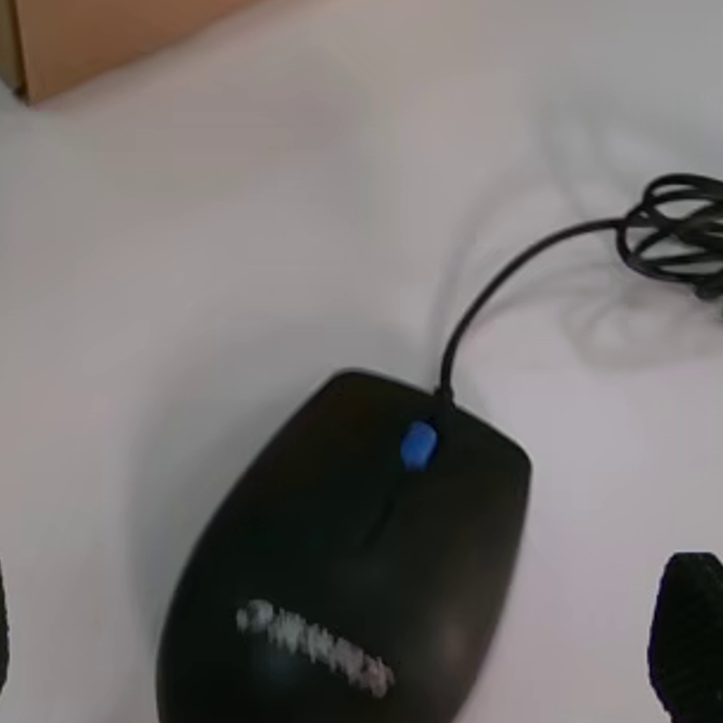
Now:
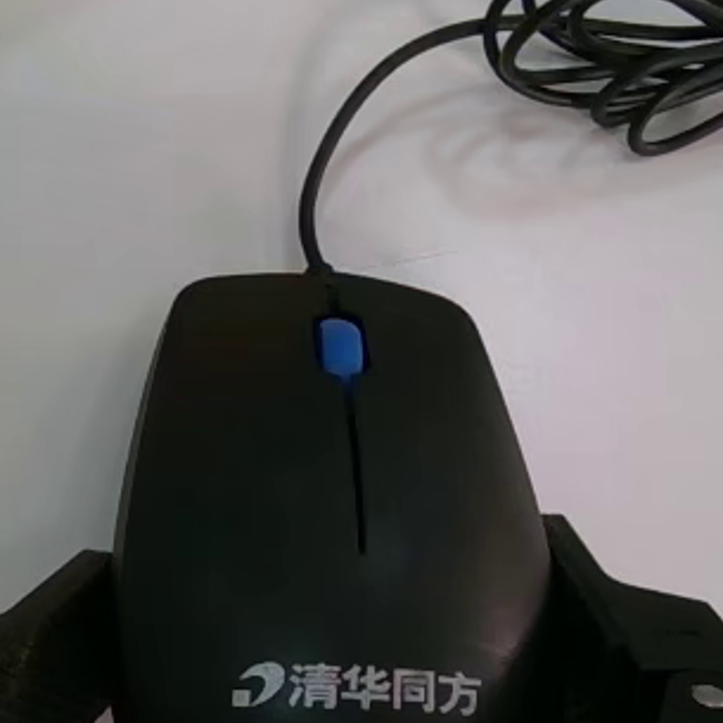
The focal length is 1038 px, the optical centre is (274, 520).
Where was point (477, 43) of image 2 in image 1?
[612, 235]
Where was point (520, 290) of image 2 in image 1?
[625, 421]
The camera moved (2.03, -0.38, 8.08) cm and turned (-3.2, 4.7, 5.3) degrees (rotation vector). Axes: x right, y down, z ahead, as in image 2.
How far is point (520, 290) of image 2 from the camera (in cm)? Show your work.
Match in image 1: (625, 421)
Lens distortion: small
Corrected for the turn = (625, 421) rotated by (3.2, -4.7, -5.3) degrees = (522, 337)
Disparity in y = 337 − 290 = 47 px
Pixels from centre = 337 − 520 = -183 px
Depth = (focal length × move down − pixels from centre × move ahead) / disparity = (1038 × (-0.38) − (-183) × 8.08) / 47 = (-394.44 − (-1478.64)) / 47 = 1084.2 / 47 = 23.1 cm
